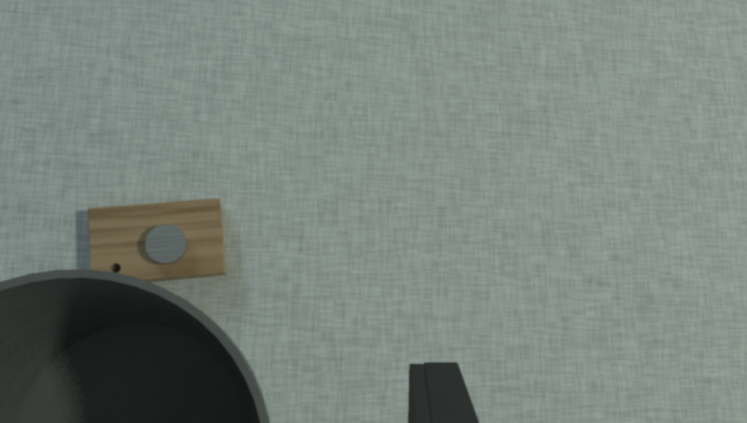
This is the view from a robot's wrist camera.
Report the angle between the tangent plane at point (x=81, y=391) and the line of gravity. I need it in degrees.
90
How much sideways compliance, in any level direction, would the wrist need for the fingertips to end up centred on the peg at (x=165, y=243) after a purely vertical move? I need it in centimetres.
7.5
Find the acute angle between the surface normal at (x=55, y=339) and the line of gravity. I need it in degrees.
78
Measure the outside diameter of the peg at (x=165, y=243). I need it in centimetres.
2.1
